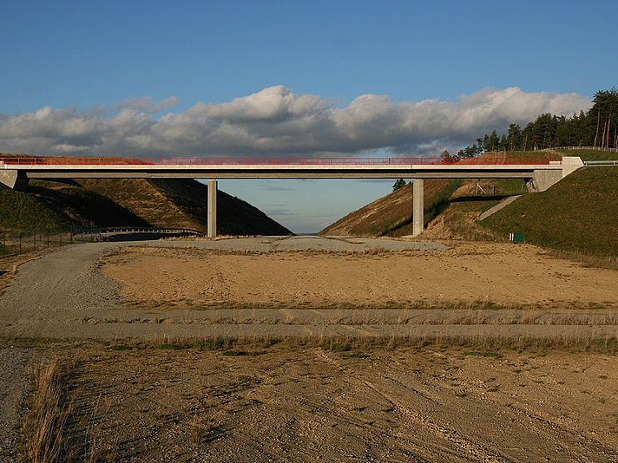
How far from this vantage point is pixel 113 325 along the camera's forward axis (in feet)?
83.9

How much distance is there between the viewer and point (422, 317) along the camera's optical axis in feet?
94.2

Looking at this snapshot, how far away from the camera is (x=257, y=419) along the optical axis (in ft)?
42.5

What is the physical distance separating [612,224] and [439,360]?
54849 mm

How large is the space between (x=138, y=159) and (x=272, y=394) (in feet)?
222

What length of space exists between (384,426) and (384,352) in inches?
340

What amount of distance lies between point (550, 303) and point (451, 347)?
44.6 feet

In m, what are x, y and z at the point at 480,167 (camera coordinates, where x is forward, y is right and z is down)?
(76.88, 21.77, -8.10)

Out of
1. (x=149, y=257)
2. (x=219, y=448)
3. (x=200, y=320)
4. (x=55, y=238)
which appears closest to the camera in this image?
(x=219, y=448)

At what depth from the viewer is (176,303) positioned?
3178 centimetres

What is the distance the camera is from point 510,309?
103 feet

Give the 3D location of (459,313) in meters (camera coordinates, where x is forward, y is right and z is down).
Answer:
(29.72, 7.39, 4.03)

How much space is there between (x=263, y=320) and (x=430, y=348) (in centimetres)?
852

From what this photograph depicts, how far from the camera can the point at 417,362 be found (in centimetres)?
1961

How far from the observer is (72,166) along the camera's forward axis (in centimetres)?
7725

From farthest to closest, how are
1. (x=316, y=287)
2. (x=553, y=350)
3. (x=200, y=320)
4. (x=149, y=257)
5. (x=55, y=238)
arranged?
(x=55, y=238) → (x=149, y=257) → (x=316, y=287) → (x=200, y=320) → (x=553, y=350)

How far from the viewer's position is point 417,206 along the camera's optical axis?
79563mm

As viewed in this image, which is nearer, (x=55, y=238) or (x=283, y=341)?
(x=283, y=341)

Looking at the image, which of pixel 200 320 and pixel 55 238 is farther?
pixel 55 238

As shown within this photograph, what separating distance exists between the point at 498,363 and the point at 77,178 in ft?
232

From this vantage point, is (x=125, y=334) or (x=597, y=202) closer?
(x=125, y=334)

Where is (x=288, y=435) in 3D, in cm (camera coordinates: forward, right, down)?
(1195, -40, 403)

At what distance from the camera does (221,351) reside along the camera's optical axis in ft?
68.8
